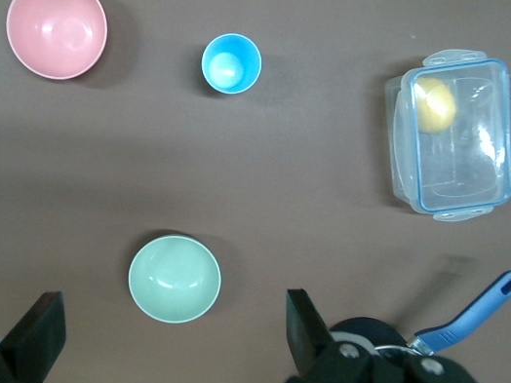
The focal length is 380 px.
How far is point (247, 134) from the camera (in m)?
0.578
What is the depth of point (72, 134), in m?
0.575
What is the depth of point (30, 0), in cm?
51.7
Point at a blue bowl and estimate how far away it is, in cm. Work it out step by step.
Position in the image: (232, 58)
Endpoints: (231, 33), (231, 93)
Apparent size = 93 − 33 = 60 px
Physical size ≈ 8.3 cm
Distance = focal length × physical size / apparent size = 380 × 8.3 / 60 = 52.6 cm
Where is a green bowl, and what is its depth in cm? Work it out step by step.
Position in the image: (174, 270)
Endpoints: (143, 247), (206, 311)
Apparent size = √((206 − 143)² + (311 − 247)²) = 90 px
Physical size ≈ 13.7 cm
Distance = focal length × physical size / apparent size = 380 × 13.7 / 90 = 57.8 cm
